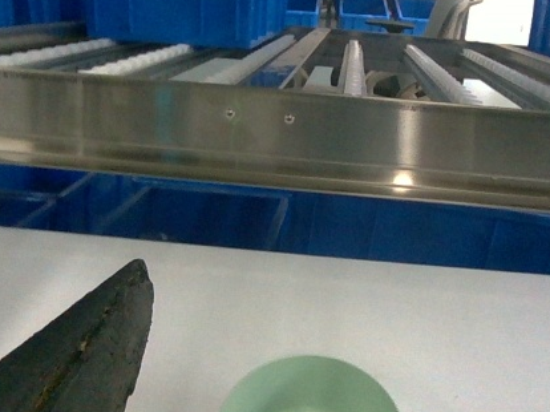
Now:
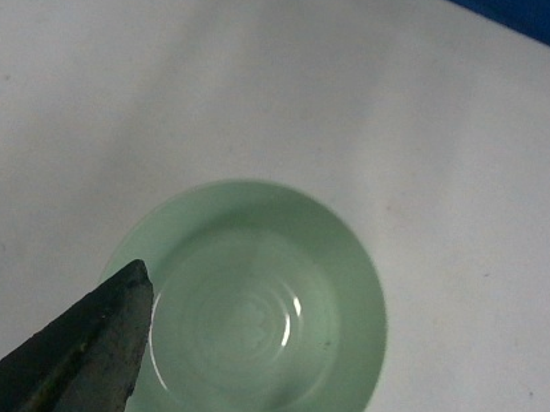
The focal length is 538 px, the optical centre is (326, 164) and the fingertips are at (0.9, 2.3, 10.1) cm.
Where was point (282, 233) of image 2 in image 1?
[314, 405]
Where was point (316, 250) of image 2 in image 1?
[341, 409]
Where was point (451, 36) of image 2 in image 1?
[375, 276]
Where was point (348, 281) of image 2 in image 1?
out of view
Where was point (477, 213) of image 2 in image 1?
[432, 367]
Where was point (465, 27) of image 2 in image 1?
[381, 269]
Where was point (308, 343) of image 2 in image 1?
out of view
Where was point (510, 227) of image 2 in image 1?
[457, 370]
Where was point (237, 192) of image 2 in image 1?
[277, 372]
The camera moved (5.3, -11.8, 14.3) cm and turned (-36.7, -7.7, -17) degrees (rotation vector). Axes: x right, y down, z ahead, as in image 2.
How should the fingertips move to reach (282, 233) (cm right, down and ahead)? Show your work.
Same point in image 1: (314, 405)
Lens distortion: small
With the camera's turn undone = (314, 405) rotated by (36.7, 7.7, 17) degrees = (371, 46)
Parallax in y = 46 - 233 = -187 px
Pixels from centre = 46 - 164 = -118 px
Depth = (focal length × move down - pixels from centre × move ahead) / parallax = (538 × (-11.8) - (-118) × 14.3) / (-187) = (-6348.4 - (-1687.4)) / (-187) = -4661 / (-187) = 24.9 cm
Right of the camera = (x - centre x) × depth / focal length = (282 - 326) × 24.9 / 538 = -2.0 cm
Down from the camera = (y - centre y) × depth / focal length = (233 - 164) × 24.9 / 538 = 3.2 cm
From the fingertips = (right, down, depth) - fingertips = (-2.0, 3.2, 24.9) - (0.9, 2.3, 10.1) = (-2.9, 0.9, 14.8) cm
Between the fingers? no
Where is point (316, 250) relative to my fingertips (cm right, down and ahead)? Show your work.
Same point in image 1: (341, 409)
Lens distortion: small
With the camera's turn undone = (341, 409) rotated by (36.7, 7.7, 17) degrees = (394, 57)
Parallax in y = 57 - 250 = -193 px
Pixels from centre = 57 - 164 = -107 px
Depth = (focal length × move down - pixels from centre × move ahead) / parallax = (538 × (-11.8) - (-107) × 14.3) / (-193) = (-6348.4 - (-1530.1)) / (-193) = -4818.3 / (-193) = 25.0 cm
Right of the camera = (x - centre x) × depth / focal length = (316 - 326) × 25.0 / 538 = -0.5 cm
Down from the camera = (y - centre y) × depth / focal length = (250 - 164) × 25.0 / 538 = 4.0 cm
From the fingertips = (right, down, depth) - fingertips = (-0.5, 4.0, 25.0) - (0.9, 2.3, 10.1) = (-1.4, 1.7, 14.9) cm
Between the fingers? no
